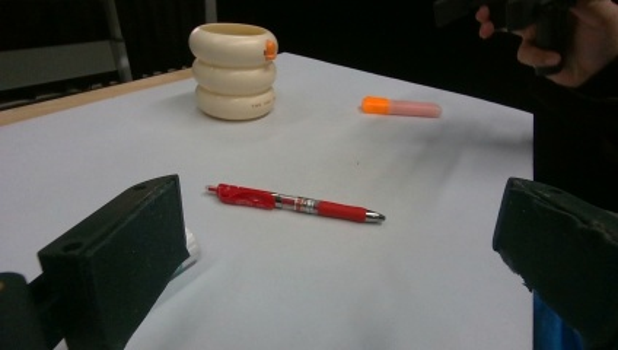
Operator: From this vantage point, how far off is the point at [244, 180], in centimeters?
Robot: The camera is 29.3 centimeters from the point at [244, 180].
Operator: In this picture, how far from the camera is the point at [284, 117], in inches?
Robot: Looks like 16.6 inches.
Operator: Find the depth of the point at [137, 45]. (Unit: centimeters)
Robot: That's 216.2 centimeters.
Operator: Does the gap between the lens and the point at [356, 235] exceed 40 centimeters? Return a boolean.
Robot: false
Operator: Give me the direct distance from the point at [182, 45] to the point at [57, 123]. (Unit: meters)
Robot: Straight line: 2.398 meters.
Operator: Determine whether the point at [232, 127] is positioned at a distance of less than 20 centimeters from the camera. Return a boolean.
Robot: false
